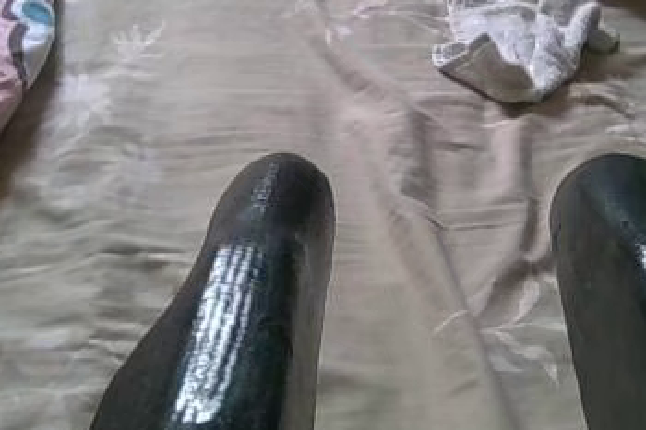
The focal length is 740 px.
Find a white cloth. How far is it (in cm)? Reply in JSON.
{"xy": [514, 50], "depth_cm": 64.0}
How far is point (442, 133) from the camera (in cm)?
58.2
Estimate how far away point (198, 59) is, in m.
0.62
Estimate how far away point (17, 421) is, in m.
0.38
